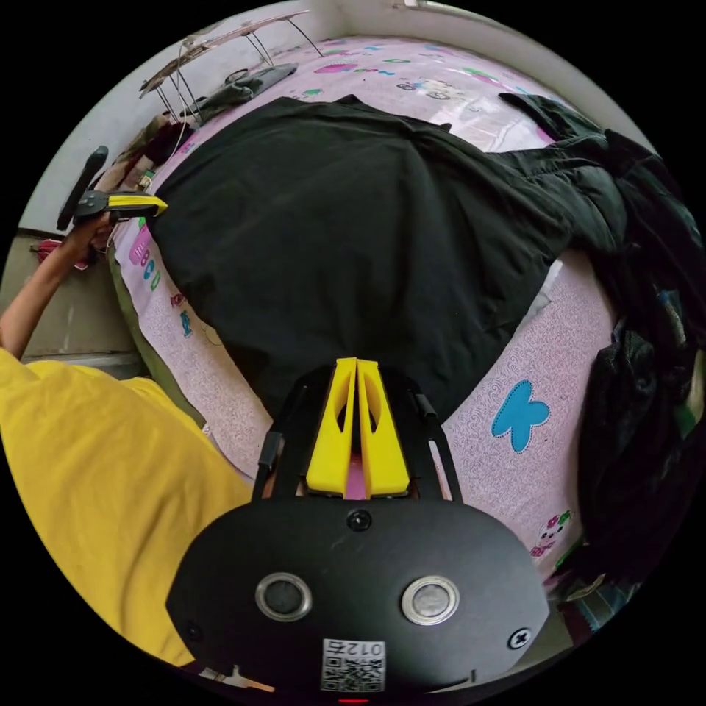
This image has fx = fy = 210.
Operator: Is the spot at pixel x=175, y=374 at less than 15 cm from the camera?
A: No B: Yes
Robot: A
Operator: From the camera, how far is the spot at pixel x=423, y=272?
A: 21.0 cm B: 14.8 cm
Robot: B
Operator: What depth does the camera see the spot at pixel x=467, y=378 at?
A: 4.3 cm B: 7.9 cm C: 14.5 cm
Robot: C
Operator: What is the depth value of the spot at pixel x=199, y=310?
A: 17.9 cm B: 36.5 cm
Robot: A
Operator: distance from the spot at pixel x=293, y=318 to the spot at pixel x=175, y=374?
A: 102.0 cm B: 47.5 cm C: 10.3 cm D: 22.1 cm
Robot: D
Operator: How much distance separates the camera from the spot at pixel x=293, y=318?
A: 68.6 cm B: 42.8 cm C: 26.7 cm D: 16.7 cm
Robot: D
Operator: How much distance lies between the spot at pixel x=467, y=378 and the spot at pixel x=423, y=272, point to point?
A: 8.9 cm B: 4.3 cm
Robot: A
